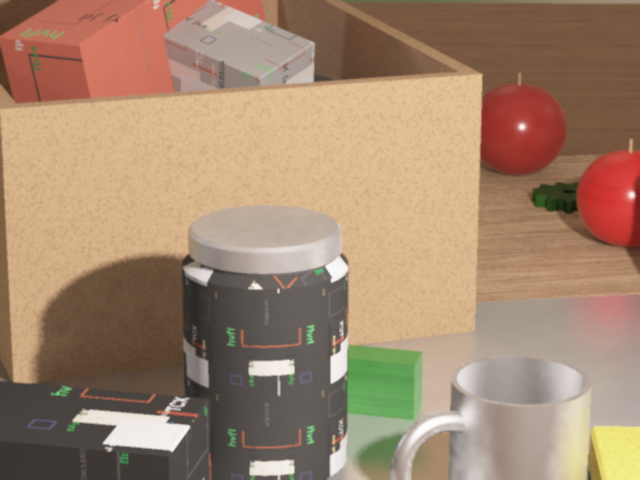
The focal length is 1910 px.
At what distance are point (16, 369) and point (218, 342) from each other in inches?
8.42

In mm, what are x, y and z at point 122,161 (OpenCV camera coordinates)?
(-117, -46, 1127)

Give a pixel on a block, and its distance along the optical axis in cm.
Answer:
[384,382], 109.4 cm

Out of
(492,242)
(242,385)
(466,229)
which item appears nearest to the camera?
(242,385)

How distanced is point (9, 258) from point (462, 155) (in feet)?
0.950

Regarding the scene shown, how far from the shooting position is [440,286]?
122.0 cm

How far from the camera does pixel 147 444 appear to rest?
0.889 m

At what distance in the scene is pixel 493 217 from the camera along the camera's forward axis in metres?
1.481

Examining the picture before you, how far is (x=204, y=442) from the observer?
94.0 cm

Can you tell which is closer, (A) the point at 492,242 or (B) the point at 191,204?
(B) the point at 191,204

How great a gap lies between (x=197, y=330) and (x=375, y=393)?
0.506 feet

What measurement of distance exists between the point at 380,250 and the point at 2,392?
32.5 cm

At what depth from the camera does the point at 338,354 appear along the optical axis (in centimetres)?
99.5

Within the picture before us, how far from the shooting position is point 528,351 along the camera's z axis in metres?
1.203

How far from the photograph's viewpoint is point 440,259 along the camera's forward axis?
1.214m

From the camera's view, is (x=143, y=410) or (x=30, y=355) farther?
(x=30, y=355)

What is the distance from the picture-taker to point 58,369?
1.152m

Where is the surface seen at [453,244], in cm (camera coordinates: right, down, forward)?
(8.5, 0.3, 121.4)
